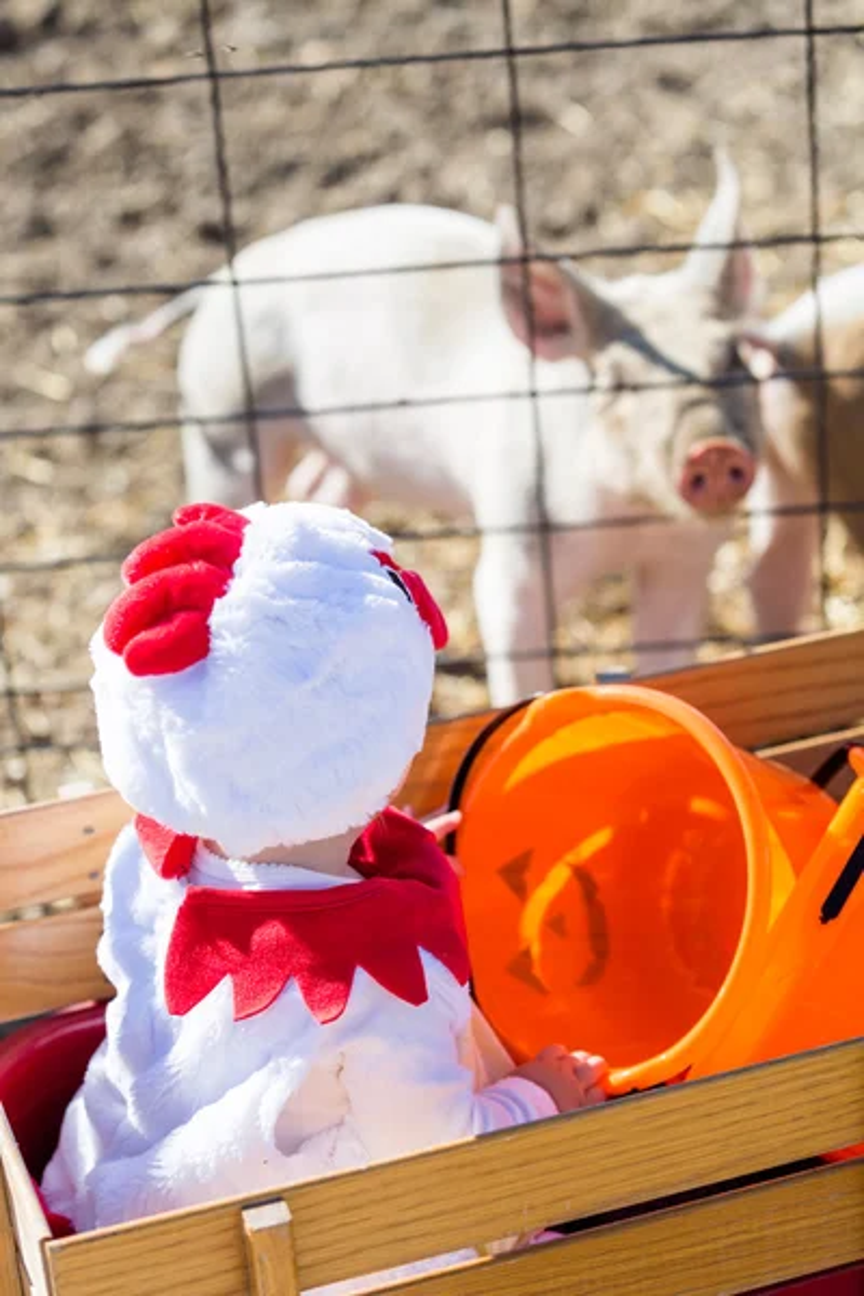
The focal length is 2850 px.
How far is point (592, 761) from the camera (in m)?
1.795
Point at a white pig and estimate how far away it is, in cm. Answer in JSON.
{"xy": [478, 417], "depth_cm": 239.7}
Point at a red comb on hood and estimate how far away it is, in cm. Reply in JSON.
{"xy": [173, 590], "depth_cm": 136.8}
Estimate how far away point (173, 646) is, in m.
1.353
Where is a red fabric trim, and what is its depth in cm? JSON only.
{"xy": [325, 932], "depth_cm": 140.4}
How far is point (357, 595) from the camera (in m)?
1.388
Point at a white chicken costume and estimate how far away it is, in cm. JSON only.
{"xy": [232, 938], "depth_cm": 141.6}
